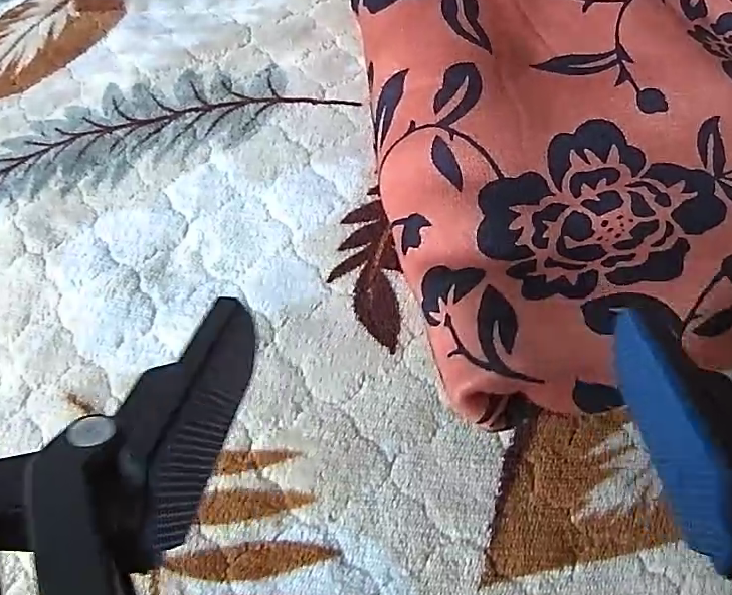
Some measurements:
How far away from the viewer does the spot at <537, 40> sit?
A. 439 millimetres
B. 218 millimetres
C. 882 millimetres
B

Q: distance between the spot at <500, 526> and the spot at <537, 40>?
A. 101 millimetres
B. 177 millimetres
B

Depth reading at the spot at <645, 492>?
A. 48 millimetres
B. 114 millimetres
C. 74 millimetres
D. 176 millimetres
D

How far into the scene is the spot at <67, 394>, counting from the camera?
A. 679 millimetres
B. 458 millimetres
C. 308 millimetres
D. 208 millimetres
D

